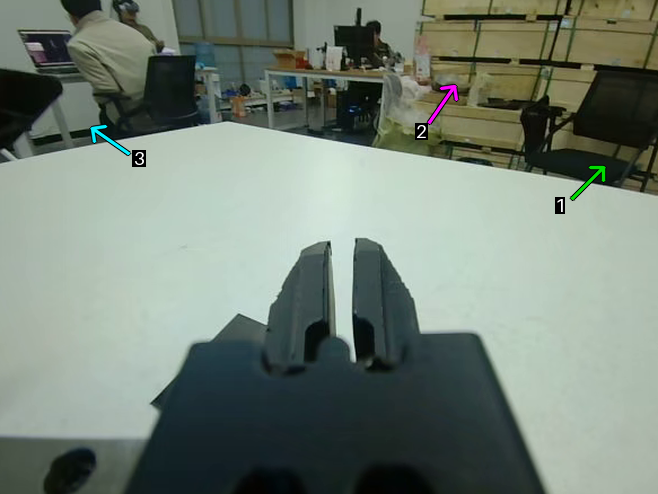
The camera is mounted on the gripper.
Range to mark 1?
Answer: 5.5 ft
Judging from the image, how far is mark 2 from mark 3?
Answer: 10.9 ft
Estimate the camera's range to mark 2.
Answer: 8.8 ft
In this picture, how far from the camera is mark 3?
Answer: 11.0 ft
